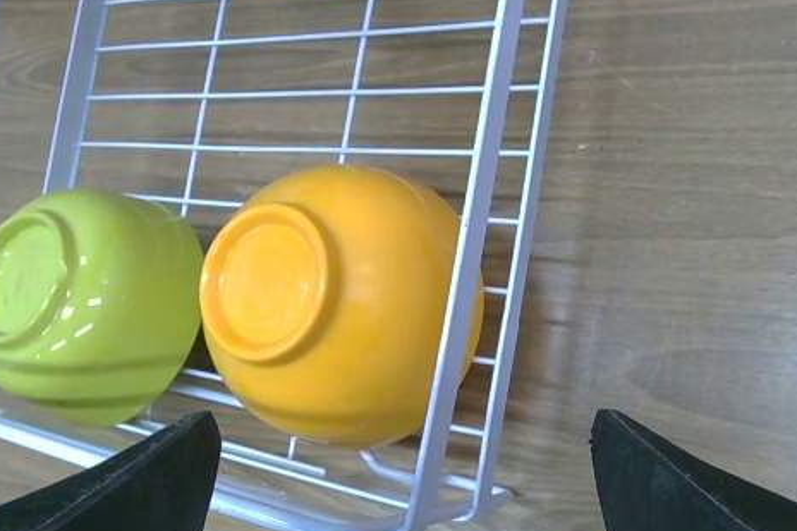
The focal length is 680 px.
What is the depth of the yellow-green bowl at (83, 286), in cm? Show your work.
Real size ≈ 9.5 cm
Opposite edges: (36, 405), (131, 199)
Apparent size = sqrt((131 - 36)^2 + (405 - 199)^2) = 227 px
Depth = focal length * real size / apparent size = 680 * 9.5 / 227 = 28.5 cm
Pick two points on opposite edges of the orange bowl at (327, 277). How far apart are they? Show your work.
Real size ≈ 9.5 cm
Opposite edges: (298, 433), (346, 166)
Apparent size = sqrt((346 - 298)^2 + (433 - 166)^2) = 271 px
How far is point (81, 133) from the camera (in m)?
0.353
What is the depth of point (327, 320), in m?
0.211
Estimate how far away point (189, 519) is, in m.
0.133
